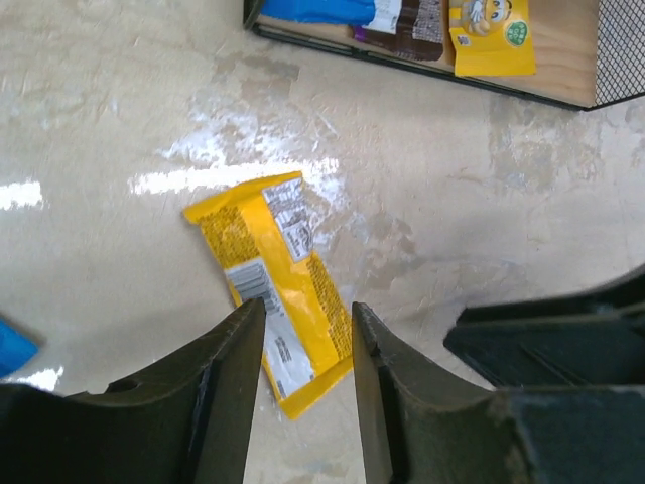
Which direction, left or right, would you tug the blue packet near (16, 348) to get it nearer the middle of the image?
Right.
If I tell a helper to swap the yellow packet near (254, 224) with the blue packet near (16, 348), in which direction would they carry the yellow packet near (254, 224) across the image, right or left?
Left.
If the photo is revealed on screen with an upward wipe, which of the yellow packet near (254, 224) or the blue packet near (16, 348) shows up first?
The blue packet.
